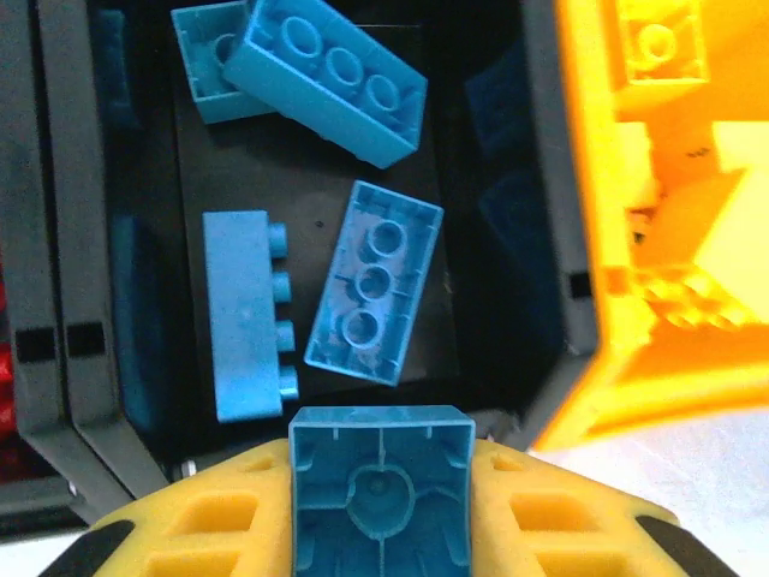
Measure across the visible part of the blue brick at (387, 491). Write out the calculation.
True size ≈ 2.7 cm
Edge pixels: (292, 491), (470, 491)
Apparent size = 470 − 292 = 178 px
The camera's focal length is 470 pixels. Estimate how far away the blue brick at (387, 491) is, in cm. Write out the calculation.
Depth = focal length × true size / apparent size = 470 × 2.7 / 178 = 7.1 cm
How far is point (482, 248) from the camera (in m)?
0.159
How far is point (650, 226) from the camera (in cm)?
17.1
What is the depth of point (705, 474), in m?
0.208
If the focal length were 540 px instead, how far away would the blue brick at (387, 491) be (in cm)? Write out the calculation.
Depth = focal length × true size / apparent size = 540 × 2.7 / 178 = 8.2 cm
